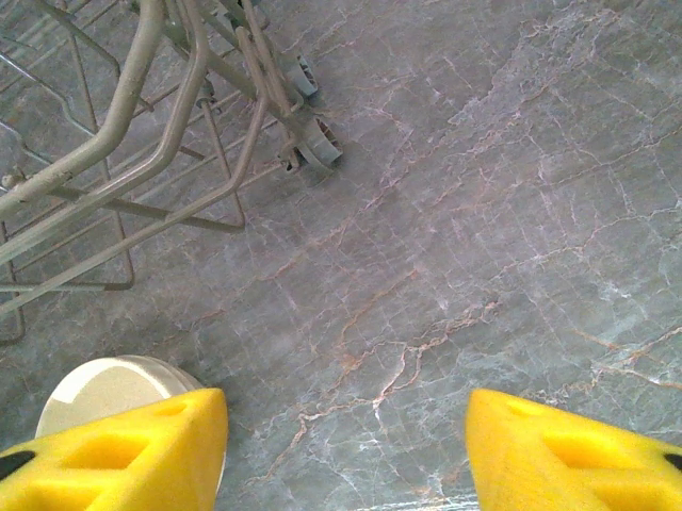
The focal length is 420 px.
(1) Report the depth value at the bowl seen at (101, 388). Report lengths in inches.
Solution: 9.7
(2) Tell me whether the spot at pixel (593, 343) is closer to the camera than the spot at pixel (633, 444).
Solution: No.
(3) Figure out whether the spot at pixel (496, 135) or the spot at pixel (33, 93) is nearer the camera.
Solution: spot at pixel (496, 135)
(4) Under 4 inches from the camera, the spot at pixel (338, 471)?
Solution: No.
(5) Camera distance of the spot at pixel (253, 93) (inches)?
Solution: 6.6
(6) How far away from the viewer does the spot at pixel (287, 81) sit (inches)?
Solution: 9.7
